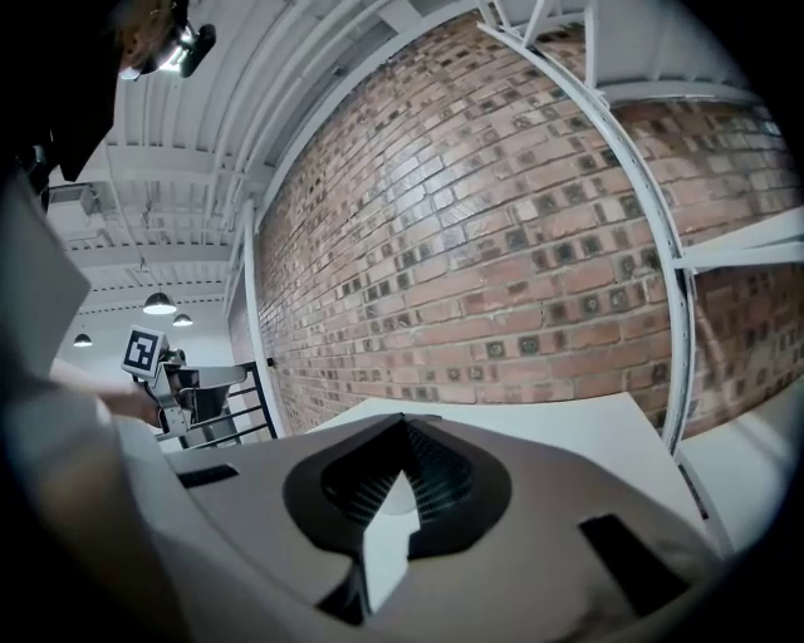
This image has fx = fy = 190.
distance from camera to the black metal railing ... 143 centimetres
